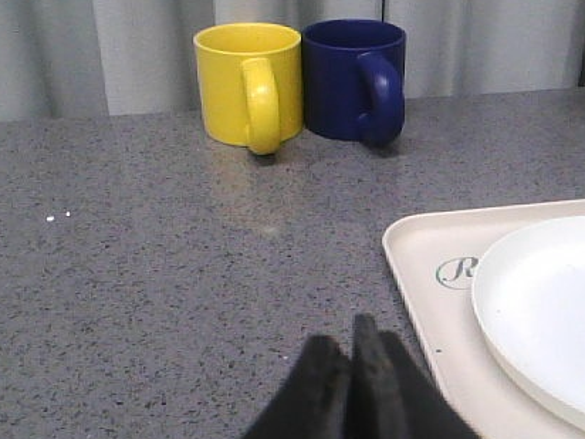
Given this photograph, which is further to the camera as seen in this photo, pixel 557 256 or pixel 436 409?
pixel 557 256

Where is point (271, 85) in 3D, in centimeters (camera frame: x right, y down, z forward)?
(-1.6, -10.2, 53.7)

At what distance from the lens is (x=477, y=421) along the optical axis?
1.048 ft

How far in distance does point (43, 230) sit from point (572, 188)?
14.88 inches

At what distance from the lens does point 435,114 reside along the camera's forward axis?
63.9 cm

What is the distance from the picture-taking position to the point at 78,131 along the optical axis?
24.79 inches

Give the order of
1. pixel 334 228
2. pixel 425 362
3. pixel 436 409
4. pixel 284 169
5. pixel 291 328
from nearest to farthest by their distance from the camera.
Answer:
1. pixel 436 409
2. pixel 425 362
3. pixel 291 328
4. pixel 334 228
5. pixel 284 169

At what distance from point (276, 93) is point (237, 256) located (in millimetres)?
151

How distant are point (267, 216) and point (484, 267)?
162mm

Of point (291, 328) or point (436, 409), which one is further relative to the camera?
point (291, 328)

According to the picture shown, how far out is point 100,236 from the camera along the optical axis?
47.6cm

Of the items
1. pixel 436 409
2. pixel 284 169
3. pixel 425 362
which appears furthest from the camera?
pixel 284 169

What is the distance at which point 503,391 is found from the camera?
334mm

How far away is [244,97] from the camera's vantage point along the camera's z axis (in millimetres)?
557

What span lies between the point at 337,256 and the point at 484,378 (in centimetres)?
13.4

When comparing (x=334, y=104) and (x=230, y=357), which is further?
(x=334, y=104)

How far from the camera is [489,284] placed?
0.389 meters

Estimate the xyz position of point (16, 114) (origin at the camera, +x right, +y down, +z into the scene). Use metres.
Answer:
(-0.249, -0.095, 0.658)

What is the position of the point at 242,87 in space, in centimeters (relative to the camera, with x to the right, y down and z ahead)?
(-3.9, -10.4, 55.6)

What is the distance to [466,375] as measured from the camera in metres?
0.345

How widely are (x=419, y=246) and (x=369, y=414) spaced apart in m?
0.353

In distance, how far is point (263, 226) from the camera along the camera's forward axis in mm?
478

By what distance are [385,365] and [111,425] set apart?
0.260 metres
